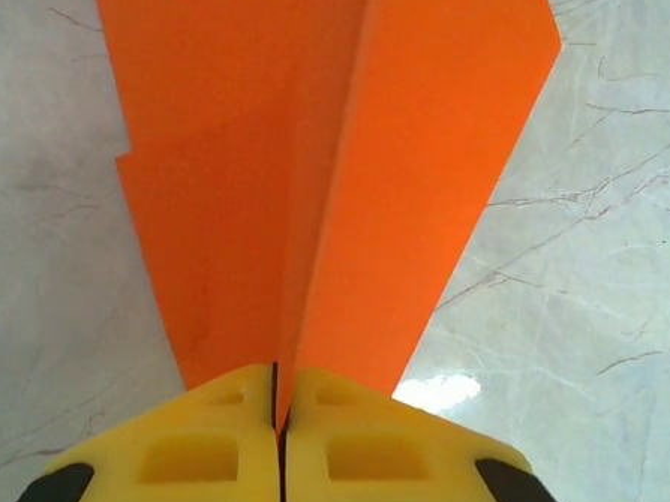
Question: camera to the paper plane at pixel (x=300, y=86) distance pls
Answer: 12.0 cm.

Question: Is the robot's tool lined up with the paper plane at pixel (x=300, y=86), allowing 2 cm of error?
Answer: No.

